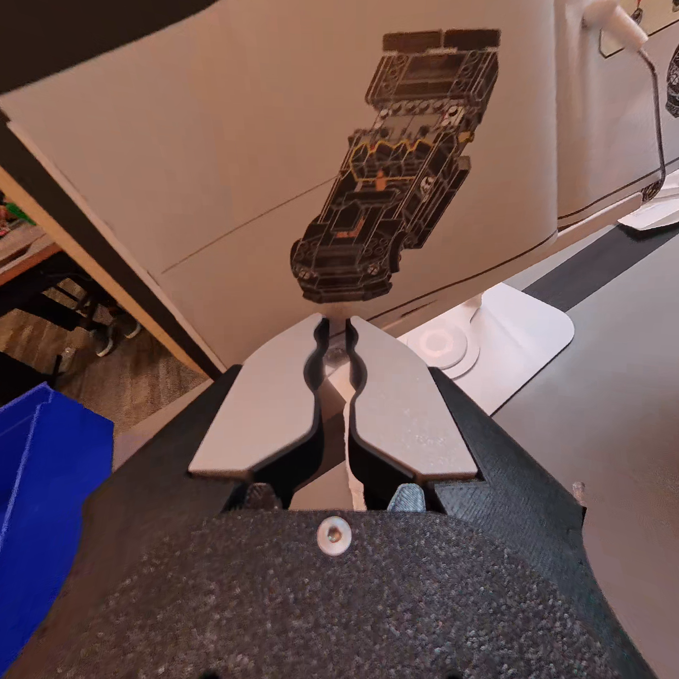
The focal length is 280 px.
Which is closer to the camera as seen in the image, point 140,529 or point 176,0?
point 140,529

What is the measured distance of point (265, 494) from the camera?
0.058m

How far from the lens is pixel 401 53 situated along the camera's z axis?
3.53 inches

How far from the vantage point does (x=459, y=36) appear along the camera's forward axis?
0.300 feet

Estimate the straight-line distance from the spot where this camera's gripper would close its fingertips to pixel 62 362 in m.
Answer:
2.621

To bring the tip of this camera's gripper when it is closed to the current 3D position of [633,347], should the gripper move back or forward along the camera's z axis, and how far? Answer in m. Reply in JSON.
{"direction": "forward", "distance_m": 0.112}

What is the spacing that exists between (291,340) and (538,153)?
131 mm

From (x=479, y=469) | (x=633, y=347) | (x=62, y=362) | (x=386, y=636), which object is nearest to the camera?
(x=386, y=636)

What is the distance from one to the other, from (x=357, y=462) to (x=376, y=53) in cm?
12.1

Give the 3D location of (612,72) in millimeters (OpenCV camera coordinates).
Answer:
(125, -122, 131)

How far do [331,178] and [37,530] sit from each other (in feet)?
1.245

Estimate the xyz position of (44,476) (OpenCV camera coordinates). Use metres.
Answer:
(-0.291, 0.135, 0.280)

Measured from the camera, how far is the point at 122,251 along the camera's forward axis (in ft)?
0.303

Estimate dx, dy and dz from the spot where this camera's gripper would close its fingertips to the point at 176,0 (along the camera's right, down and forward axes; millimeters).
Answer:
(-41, -77, -70)

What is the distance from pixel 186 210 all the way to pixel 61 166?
0.101 feet

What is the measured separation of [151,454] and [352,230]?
0.098 metres

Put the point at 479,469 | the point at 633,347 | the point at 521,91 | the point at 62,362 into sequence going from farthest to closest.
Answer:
the point at 62,362
the point at 633,347
the point at 521,91
the point at 479,469

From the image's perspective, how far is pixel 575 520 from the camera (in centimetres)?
19.3

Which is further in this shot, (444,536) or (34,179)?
(34,179)

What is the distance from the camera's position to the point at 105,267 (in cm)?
9.6

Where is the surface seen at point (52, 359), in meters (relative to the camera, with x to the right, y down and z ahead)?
(-2.011, 0.140, 1.996)

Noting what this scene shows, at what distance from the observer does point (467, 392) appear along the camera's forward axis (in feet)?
0.905

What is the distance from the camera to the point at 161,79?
75mm

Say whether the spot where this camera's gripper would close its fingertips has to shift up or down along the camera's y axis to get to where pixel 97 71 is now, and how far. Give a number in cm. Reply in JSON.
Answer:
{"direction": "up", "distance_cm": 5.8}

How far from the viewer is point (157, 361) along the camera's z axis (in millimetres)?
1610

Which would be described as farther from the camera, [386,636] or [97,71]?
[97,71]
